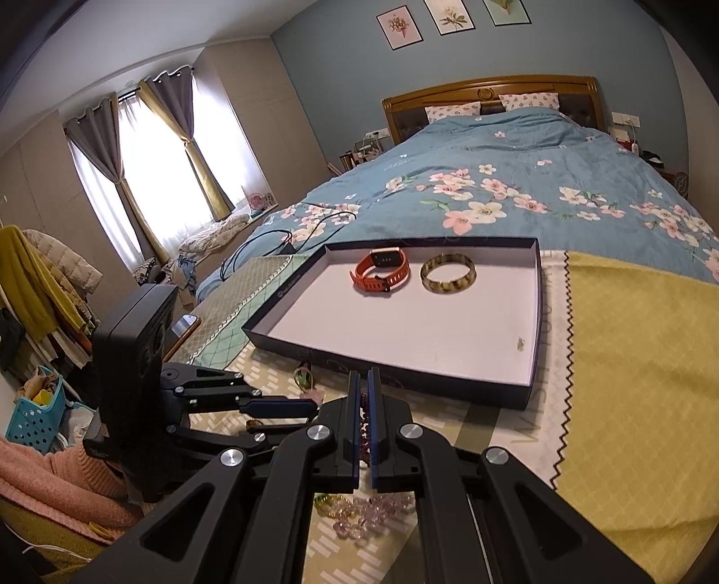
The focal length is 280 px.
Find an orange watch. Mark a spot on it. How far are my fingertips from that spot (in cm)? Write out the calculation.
Where the fingertips would meet: pixel (363, 387), depth: about 12.9 cm
Orange watch: pixel (390, 256), depth: about 34.1 cm
Forward = object depth - fingertip depth = 34.1 - 12.9 = 21.2 cm
Right of the fingertips: about 3.6 cm
Down from the fingertips: about -10.5 cm
Distance = sqrt(forward^2 + right^2 + down^2) = sqrt(21.2^2 + 3.6^2 + (-10.5)^2) = 23.9 cm
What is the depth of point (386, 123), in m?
2.123
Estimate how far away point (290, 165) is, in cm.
245.0
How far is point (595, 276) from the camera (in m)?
0.208
